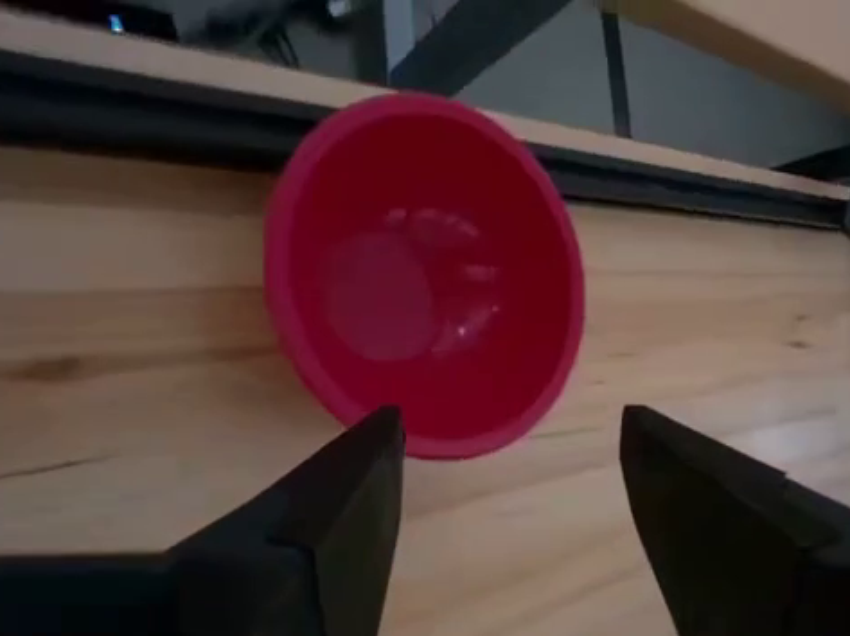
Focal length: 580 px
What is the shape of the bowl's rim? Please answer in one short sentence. The rim of the bowl is round.
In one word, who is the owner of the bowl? Unknown
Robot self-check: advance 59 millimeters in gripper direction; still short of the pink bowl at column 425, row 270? Yes
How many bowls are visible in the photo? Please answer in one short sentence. There is one bowl visible.
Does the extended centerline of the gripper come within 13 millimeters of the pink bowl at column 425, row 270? No
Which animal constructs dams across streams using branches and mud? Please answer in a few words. The beaver does.
